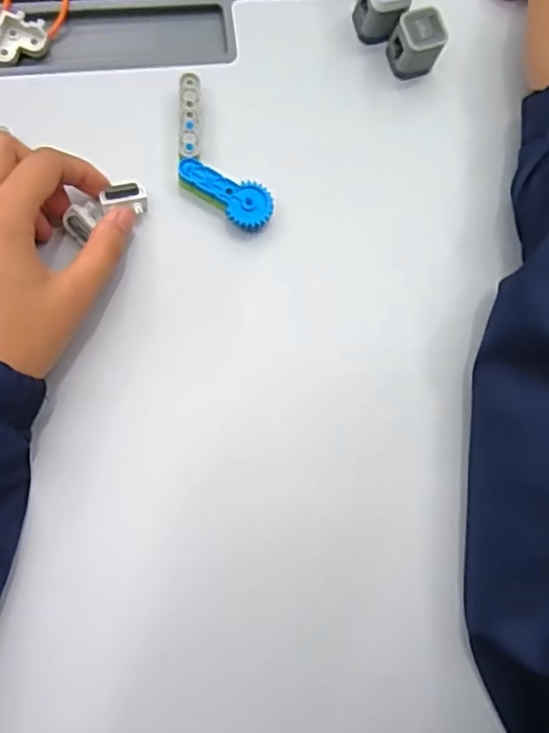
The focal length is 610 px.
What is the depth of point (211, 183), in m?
0.332
